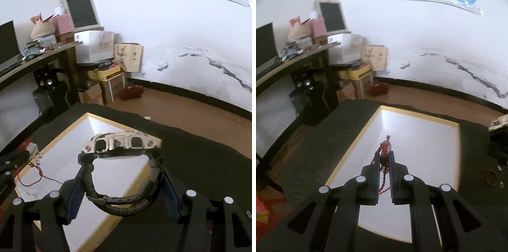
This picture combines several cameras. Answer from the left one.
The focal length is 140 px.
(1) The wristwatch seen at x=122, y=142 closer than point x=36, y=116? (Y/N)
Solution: Y
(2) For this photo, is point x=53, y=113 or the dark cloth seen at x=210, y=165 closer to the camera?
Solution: The dark cloth seen at x=210, y=165 is closer to the camera.
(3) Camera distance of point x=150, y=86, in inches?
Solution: The camera is 66.0 in from point x=150, y=86.
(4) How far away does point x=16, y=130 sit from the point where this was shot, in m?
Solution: I'd say 1.070 m.
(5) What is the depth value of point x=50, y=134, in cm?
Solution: Depth: 50.8 cm.
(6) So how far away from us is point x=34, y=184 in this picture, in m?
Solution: 0.293 m, roughly.
